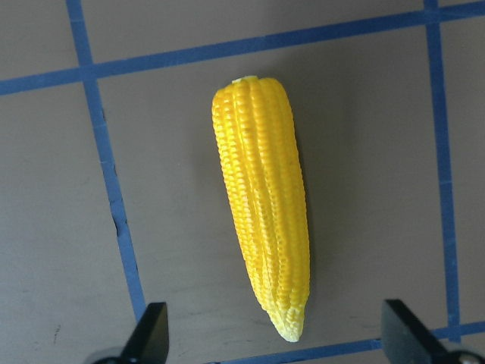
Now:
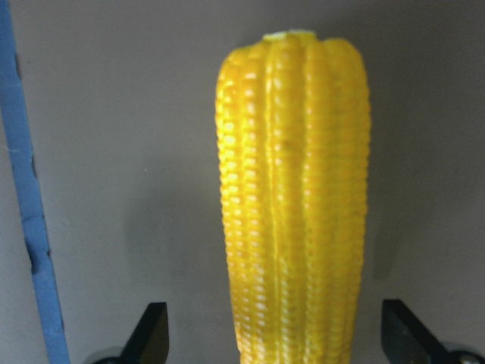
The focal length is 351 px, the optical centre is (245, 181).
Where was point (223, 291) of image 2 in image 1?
[232, 234]
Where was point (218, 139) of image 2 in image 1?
[216, 136]
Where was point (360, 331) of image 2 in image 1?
[324, 252]
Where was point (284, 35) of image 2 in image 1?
[240, 80]
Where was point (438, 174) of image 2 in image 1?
[350, 143]
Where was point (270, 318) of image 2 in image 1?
[255, 226]
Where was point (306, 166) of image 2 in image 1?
[258, 140]
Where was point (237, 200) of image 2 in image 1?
[229, 165]
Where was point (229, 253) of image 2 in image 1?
[230, 198]
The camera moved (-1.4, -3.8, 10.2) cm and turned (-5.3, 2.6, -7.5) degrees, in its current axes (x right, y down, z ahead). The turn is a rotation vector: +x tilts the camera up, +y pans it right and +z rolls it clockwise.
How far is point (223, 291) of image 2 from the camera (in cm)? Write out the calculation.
Same point in image 1: (232, 234)
Lens distortion: small
Without the rotation = (232, 234) rotated by (5.3, -2.6, 7.5) degrees = (212, 198)
Parallax in y = 198 - 291 = -93 px
Pixels from centre = 198 - 181 = 17 px
Depth = (focal length * move down - pixels from centre * move ahead) / parallax = (351 * (-3.8) - 17 * 10.2) / (-93) = (-1333.8 - 173.4) / (-93) = -1507.2 / (-93) = 16.2 cm
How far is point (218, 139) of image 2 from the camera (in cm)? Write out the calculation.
Same point in image 1: (216, 136)
Lens distortion: small
Without the rotation = (216, 136) rotated by (5.3, -2.6, 7.5) degrees = (208, 98)
Parallax in y = 98 - 139 = -41 px
Pixels from centre = 98 - 181 = -83 px
Depth = (focal length * move down - pixels from centre * move ahead) / parallax = (351 * (-3.8) - (-83) * 10.2) / (-41) = (-1333.8 - (-846.6)) / (-41) = -487.2 / (-41) = 11.9 cm
